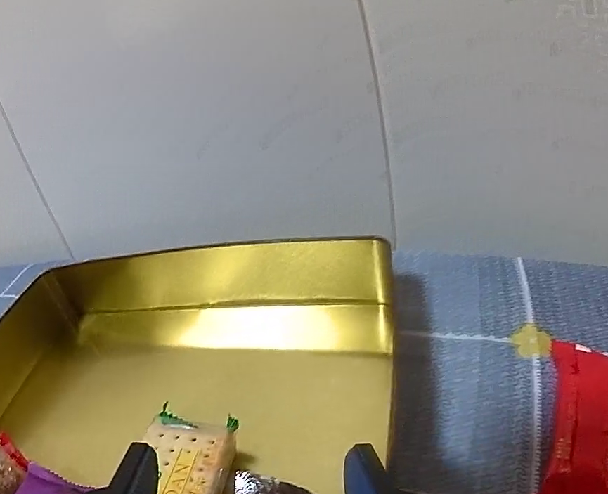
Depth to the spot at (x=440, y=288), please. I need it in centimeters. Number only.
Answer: 28.2
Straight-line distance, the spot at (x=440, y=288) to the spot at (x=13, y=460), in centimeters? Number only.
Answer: 28.9
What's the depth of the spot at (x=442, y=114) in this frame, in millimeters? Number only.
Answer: 305
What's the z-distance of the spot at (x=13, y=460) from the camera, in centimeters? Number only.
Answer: 17.9
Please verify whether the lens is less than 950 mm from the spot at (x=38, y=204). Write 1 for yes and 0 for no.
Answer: 1
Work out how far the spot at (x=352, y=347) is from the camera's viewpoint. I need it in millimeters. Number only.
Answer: 250
